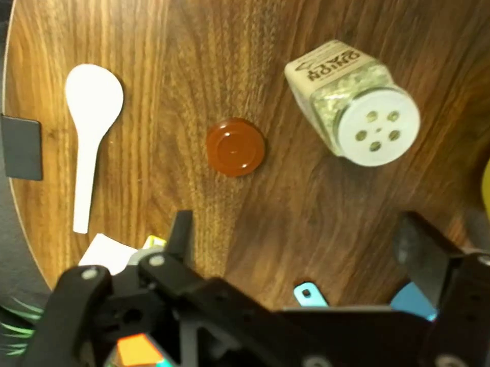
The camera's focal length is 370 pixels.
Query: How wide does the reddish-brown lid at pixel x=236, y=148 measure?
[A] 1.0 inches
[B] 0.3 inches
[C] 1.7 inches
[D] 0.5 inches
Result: C
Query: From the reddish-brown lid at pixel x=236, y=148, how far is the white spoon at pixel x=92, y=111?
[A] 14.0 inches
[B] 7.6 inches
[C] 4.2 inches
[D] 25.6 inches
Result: C
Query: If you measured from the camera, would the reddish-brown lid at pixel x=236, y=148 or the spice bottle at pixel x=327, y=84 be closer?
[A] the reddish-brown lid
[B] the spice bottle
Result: B
